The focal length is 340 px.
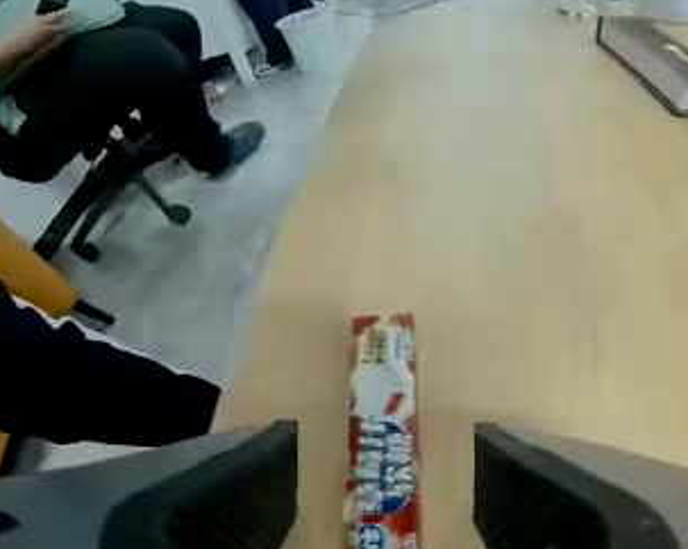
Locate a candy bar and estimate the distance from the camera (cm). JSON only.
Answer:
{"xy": [382, 375], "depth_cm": 12.8}

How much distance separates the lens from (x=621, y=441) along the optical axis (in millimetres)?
95

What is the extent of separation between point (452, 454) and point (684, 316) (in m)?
0.12

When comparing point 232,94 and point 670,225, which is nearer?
point 670,225

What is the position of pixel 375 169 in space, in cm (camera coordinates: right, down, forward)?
(2.0, -7.0, 22.1)

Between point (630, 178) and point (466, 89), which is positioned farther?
point (466, 89)

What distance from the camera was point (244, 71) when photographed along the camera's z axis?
1591 millimetres

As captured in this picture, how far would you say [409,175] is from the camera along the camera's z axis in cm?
20.8

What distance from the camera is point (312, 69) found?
1.47 meters

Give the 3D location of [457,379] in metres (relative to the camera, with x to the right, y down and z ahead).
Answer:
(0.044, 0.042, 0.129)

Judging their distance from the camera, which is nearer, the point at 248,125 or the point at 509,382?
the point at 509,382

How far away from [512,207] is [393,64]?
0.790 feet

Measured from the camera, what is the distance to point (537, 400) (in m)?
0.11

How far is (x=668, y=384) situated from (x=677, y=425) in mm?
17

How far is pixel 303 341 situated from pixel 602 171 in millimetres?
198

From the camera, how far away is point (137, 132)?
1.35 m

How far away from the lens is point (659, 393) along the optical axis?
9.8 cm

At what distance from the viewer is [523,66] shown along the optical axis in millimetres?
263
